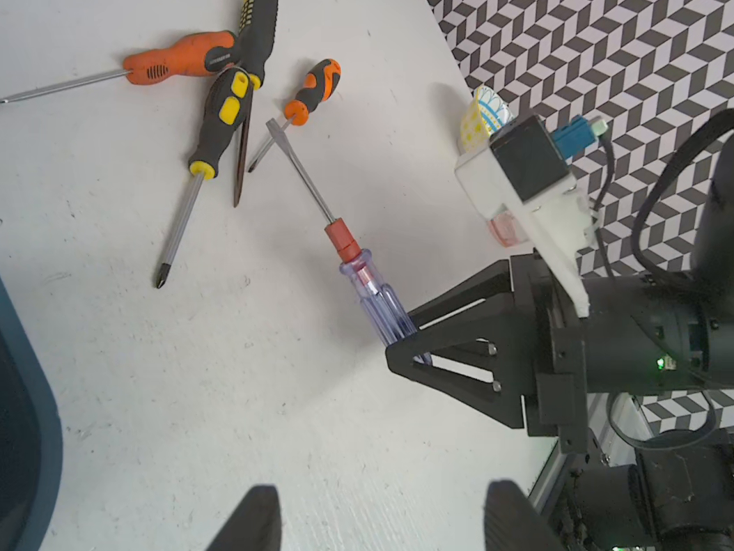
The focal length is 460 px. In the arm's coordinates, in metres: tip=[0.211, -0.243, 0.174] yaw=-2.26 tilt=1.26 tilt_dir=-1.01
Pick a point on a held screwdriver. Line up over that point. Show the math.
Held screwdriver: pixel (365, 279)
Where the gripper would land: (82, 548)
Error right in the image ≈ 0.094 m
Error up in the image ≈ 0.125 m
Image right, in the arm's axes = (cos(yaw), sin(yaw)) = (cos(-2.26), sin(-2.26)) = (-0.636, -0.772)
Image up, in the arm's axes = (-sin(yaw), cos(yaw)) = (0.772, -0.636)
Move = error right × image right + error up × image up = 0.094 × (-0.636, -0.772) + 0.125 × (0.772, -0.636) = (0.037, -0.152) m
Goal = tip + move = (0.211, -0.243) + (0.037, -0.152) = (0.248, -0.395) m
Length of the move = √(0.037² + (-0.152)²) = 0.156 m
Lined up to begin with (within 0.02 m)? 0.156 ≥ 0.02, so no
